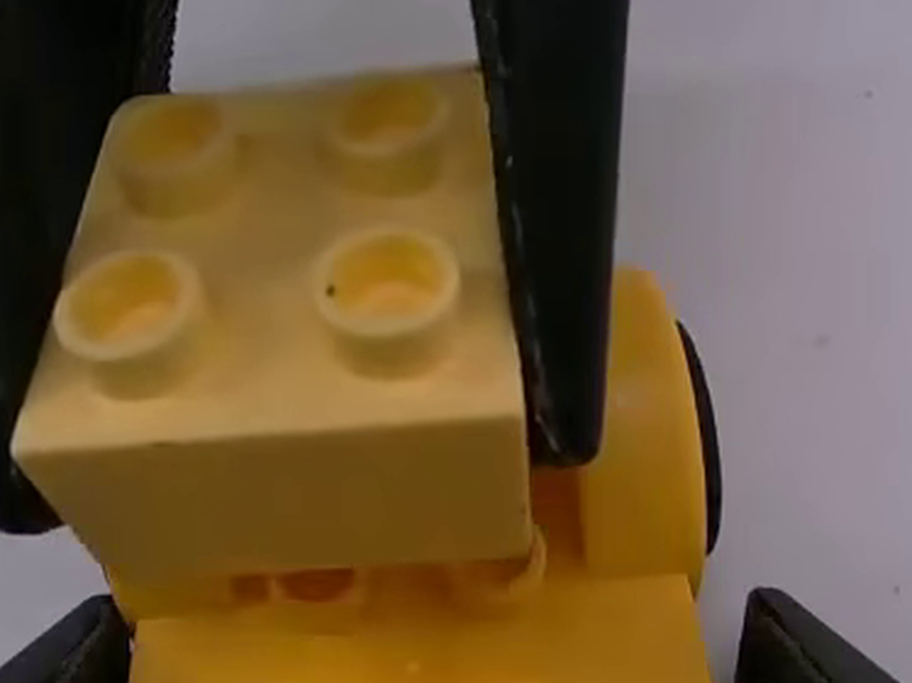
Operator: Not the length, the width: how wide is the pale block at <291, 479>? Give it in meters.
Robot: 0.032
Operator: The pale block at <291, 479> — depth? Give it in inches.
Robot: 2.5
